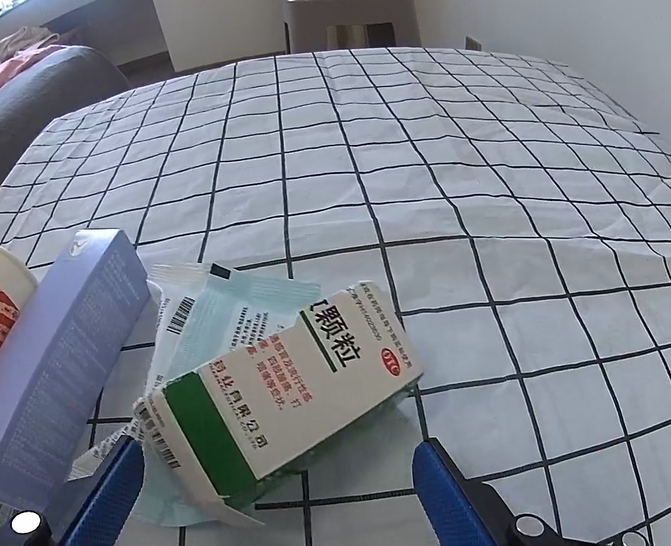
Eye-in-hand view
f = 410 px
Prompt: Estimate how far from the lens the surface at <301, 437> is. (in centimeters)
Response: 10.6

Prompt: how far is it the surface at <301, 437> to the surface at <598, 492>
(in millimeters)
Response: 123

